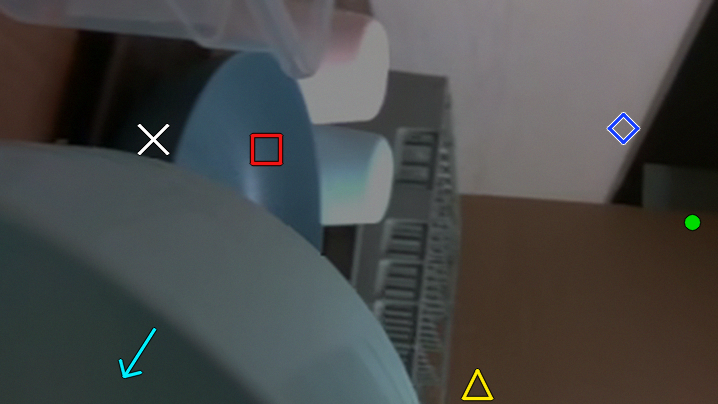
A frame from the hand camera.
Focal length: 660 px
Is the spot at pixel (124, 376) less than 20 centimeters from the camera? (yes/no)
Yes

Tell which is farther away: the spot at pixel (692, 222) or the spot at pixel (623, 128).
spot at pixel (692, 222)

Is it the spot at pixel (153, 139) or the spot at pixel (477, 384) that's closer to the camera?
spot at pixel (153, 139)

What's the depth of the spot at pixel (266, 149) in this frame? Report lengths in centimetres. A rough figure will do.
38

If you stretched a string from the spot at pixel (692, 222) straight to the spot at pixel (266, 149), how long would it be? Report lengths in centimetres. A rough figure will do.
103

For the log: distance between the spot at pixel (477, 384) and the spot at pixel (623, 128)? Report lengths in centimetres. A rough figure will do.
49

